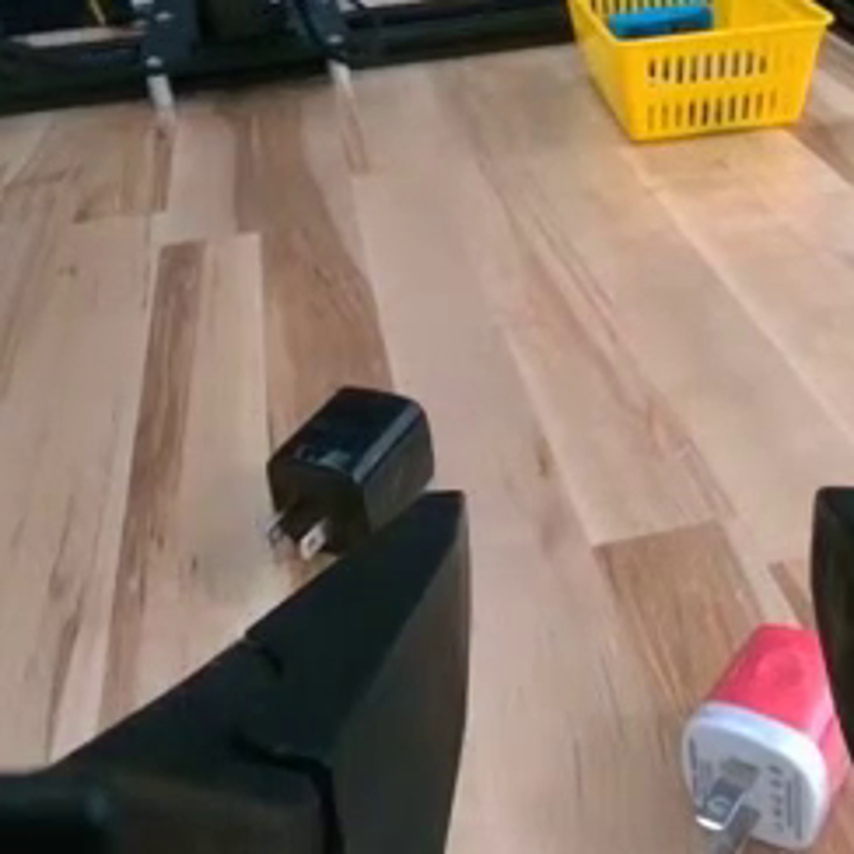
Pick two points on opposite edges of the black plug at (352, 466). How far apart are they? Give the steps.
Physical span ~ 5.3 cm
Edge pixels: (285, 534), (416, 403)
Span in pixels = sqrt((416 - 285)**2 + (534 - 403)**2) = 185 px
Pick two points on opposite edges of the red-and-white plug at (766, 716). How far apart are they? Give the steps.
Physical span ~ 4.5 cm
Edge pixels: (766, 624), (766, 845)
Span in pixels = 845 - 624 = 221 px
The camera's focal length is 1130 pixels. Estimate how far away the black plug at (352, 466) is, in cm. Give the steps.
Distance from the camera = focal length * physical span / span in pixels = 1130 * 5.3 / 185 = 32.4 cm
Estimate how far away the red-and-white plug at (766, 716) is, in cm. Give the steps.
Distance from the camera = focal length * physical span / span in pixels = 1130 * 4.5 / 221 = 23.0 cm
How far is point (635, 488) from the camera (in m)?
0.347
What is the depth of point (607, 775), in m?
0.256
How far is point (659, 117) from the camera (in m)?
0.592
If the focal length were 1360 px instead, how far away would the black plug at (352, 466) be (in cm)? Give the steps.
Distance from the camera = focal length * physical span / span in pixels = 1360 * 5.3 / 185 = 39.0 cm
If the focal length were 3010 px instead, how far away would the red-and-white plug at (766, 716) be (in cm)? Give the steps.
Distance from the camera = focal length * physical span / span in pixels = 3010 * 4.5 / 221 = 61.3 cm
